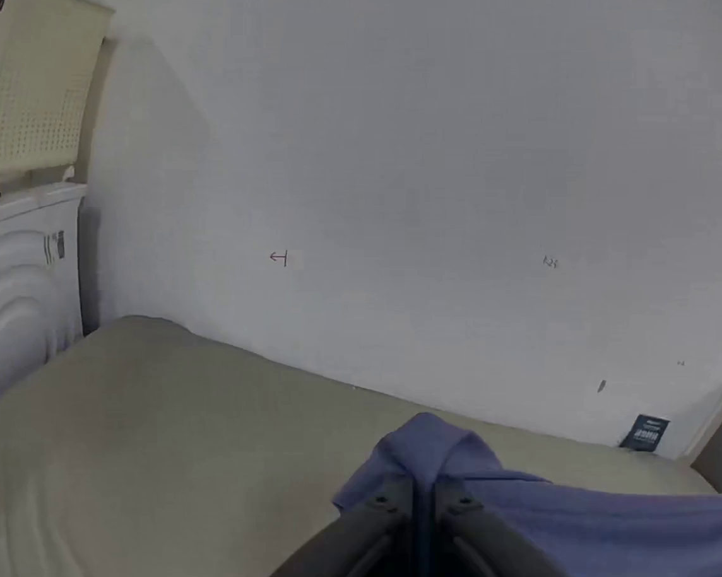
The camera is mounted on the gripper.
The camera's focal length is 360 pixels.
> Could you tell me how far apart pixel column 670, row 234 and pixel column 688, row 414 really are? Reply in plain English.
Going straight from pixel column 670, row 234 to pixel column 688, row 414 covers 71.4 centimetres.
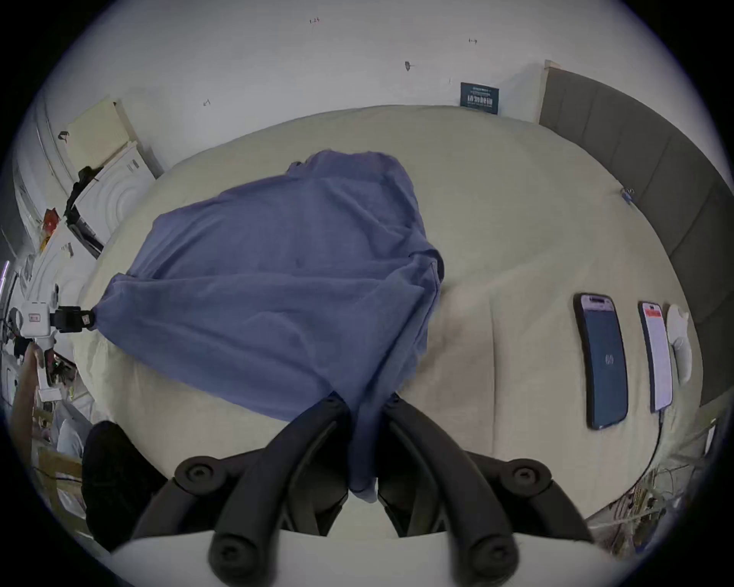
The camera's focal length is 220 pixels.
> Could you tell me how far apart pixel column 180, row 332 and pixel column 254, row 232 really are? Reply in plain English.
Going straight from pixel column 180, row 332 to pixel column 254, row 232 covers 16.6 centimetres.
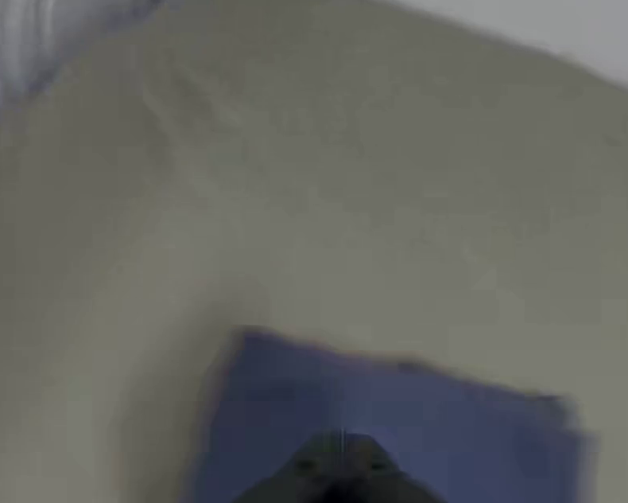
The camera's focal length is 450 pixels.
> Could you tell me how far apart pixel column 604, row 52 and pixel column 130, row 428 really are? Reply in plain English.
Going straight from pixel column 604, row 52 to pixel column 130, row 428 covers 112.5 centimetres.
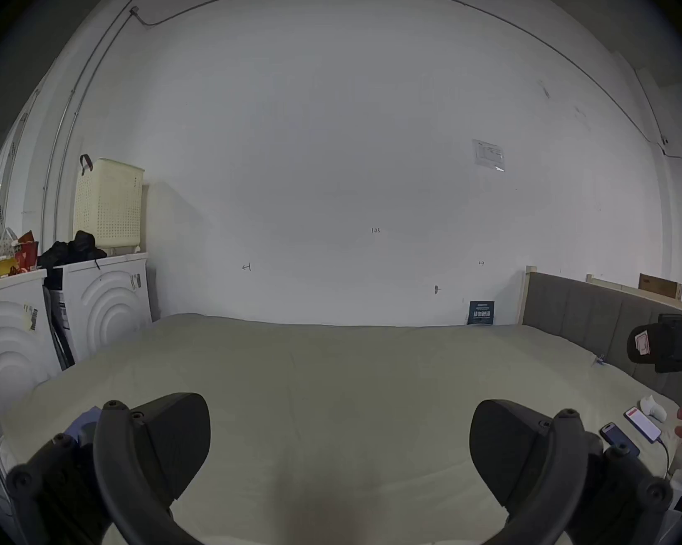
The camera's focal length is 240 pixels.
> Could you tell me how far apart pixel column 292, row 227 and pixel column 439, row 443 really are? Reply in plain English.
Going straight from pixel column 292, row 227 to pixel column 439, row 443 covers 103.6 centimetres.
